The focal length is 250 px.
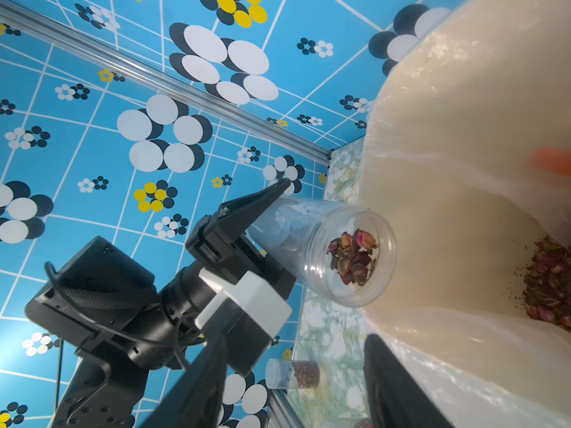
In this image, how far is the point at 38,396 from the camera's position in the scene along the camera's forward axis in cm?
58.9

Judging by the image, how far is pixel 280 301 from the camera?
15.9cm

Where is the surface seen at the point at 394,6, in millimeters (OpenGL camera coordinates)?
(163, 289, -362)

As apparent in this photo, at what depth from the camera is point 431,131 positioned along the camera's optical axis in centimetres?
21.4

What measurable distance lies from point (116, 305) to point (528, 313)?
1.336 ft

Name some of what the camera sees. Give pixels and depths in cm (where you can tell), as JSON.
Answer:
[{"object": "orange scrap", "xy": [565, 163], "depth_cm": 21.7}, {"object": "moldy dried flower tea", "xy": [354, 256], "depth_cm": 14.0}, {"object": "clear jar", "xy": [322, 252]}]

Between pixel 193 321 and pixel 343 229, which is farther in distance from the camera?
pixel 193 321

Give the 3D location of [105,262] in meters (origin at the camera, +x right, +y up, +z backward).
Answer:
(-0.150, -0.037, -0.209)

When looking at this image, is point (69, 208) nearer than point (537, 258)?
No

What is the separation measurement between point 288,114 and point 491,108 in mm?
550

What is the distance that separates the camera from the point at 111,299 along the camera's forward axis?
8.17 inches

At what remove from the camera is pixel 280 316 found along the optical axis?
15.8 cm

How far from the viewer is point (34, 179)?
57.7 cm

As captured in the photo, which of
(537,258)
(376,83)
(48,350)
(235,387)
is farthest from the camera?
(235,387)

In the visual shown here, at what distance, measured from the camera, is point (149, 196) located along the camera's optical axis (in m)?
0.664

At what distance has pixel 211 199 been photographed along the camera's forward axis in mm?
723

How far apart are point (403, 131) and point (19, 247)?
0.801 m

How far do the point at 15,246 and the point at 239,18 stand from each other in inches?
26.37
